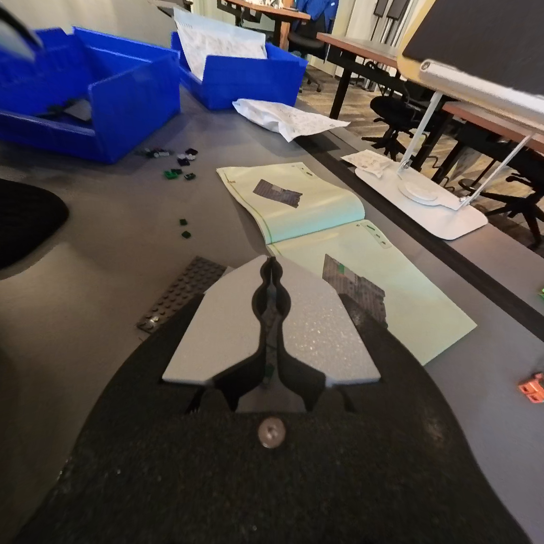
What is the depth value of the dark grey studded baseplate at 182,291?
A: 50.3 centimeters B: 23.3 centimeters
B
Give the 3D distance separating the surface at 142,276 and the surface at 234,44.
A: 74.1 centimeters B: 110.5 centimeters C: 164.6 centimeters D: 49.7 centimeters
A
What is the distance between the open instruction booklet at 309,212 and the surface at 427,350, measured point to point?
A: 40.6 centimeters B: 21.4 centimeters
B
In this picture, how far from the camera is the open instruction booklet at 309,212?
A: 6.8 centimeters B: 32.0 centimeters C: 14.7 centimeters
B
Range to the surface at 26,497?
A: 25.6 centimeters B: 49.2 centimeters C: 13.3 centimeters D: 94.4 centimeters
C
